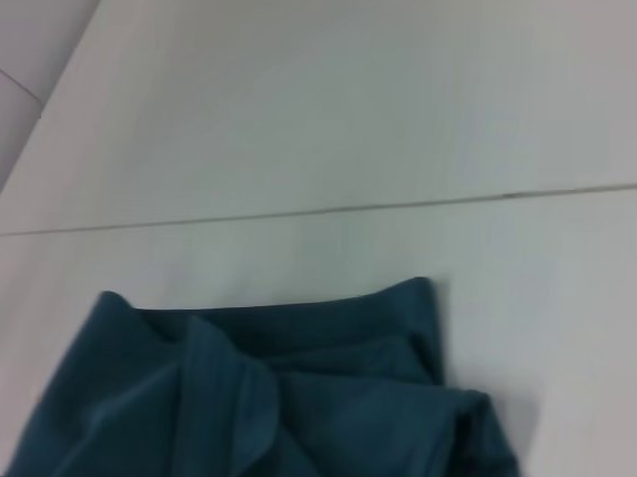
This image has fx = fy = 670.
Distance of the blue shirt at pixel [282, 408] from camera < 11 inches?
no
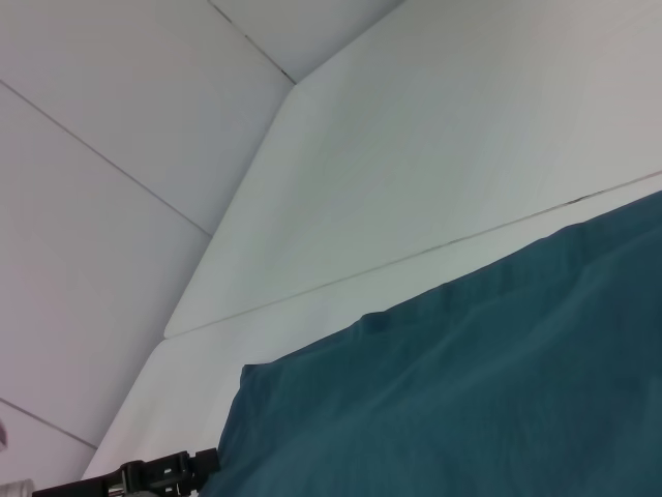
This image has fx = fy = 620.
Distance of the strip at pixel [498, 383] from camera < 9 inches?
no
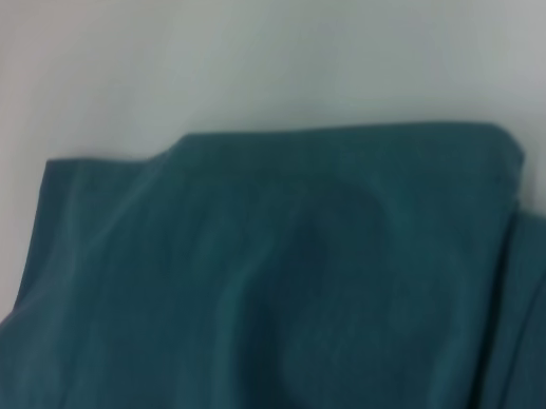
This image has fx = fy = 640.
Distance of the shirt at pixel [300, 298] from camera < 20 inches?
yes
